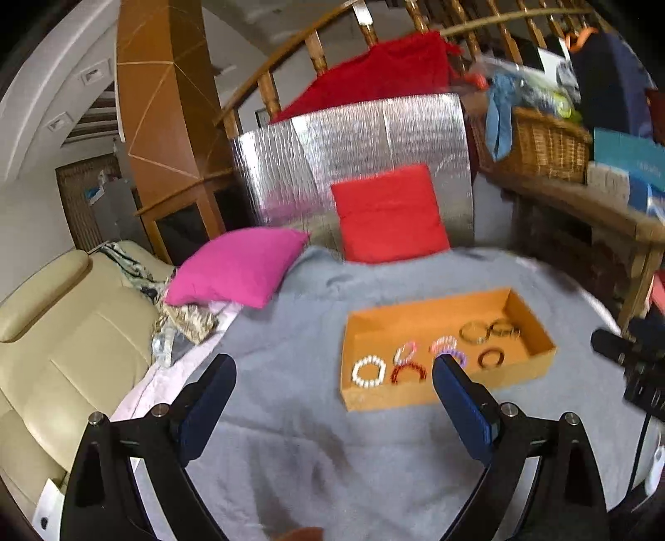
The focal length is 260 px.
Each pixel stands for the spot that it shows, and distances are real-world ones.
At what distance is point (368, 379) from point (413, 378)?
7.9cm

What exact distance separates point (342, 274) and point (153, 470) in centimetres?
74.1

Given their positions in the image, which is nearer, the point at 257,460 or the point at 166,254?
the point at 257,460

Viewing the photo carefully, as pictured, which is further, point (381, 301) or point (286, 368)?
point (381, 301)

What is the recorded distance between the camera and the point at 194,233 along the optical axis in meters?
0.967

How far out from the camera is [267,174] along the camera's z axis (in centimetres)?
102.0

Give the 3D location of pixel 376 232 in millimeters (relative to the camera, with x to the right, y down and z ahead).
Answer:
(163, -194, 918)

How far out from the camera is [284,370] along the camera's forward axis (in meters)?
0.504

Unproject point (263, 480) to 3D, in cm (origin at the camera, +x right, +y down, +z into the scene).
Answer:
(-10.2, 29.2, 29.1)

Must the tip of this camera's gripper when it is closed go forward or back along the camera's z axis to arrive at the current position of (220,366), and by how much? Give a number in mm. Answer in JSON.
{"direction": "back", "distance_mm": 35}

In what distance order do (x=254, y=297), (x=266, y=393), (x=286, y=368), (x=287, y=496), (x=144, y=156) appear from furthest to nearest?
(x=144, y=156)
(x=254, y=297)
(x=286, y=368)
(x=266, y=393)
(x=287, y=496)

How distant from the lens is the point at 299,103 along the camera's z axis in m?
0.866

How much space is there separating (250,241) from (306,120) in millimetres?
580

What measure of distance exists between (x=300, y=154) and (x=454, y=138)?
0.647m

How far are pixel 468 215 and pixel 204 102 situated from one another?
1322mm

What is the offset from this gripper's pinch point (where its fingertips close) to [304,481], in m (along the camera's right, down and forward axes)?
(-0.038, 0.245, 0.154)

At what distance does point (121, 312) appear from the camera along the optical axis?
25.09 inches

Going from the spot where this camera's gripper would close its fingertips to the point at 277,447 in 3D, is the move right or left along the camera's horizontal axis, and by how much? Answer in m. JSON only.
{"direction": "left", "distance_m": 0.086}

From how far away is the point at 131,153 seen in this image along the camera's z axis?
779 millimetres

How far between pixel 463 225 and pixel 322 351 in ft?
2.952

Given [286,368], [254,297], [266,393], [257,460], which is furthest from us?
[254,297]

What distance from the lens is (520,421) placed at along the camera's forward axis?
56mm

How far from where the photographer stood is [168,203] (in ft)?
2.900

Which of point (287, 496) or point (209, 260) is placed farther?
point (209, 260)

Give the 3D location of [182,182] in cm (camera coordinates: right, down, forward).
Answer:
(-60.8, -41.9, 84.9)

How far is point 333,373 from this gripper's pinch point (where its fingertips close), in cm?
36.6

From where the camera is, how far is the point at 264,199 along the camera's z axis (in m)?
1.078
